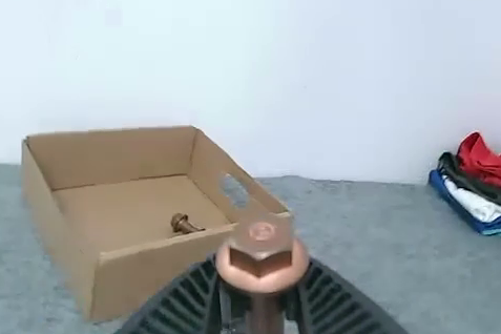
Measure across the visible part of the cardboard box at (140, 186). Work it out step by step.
Real size ≈ 20.7 cm
Edge pixels: (44, 246), (213, 142)
Size in the image = sqrt((213 - 44)^2 + (246 - 142)^2) = 198 px
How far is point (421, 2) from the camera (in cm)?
62.1
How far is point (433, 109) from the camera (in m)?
0.728
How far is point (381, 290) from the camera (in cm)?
50.4
